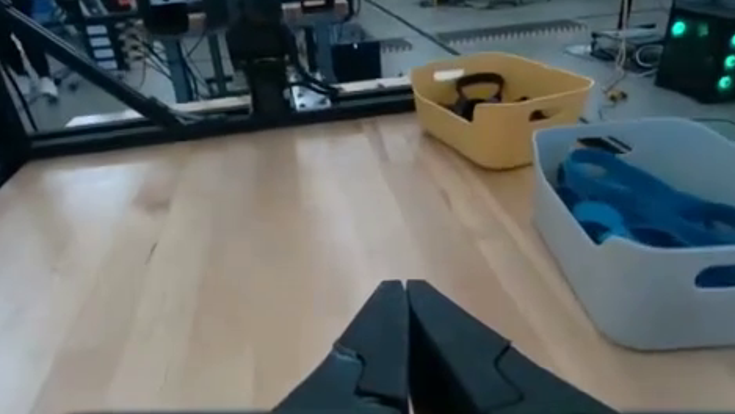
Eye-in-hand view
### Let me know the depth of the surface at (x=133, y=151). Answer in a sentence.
The range from the camera to the surface at (x=133, y=151) is 0.70 metres.

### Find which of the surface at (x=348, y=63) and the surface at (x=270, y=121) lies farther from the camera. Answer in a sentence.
Of the pair the surface at (x=348, y=63) and the surface at (x=270, y=121), the one farther out is the surface at (x=348, y=63).

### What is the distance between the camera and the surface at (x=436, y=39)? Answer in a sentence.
From the viewpoint of this photo, the surface at (x=436, y=39) is 3.99 metres away.

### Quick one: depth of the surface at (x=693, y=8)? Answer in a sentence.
The estimated depth of the surface at (x=693, y=8) from the camera is 3.07 metres.

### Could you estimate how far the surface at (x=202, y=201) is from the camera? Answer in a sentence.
Along the camera's viewing axis, the surface at (x=202, y=201) is 0.55 metres out.

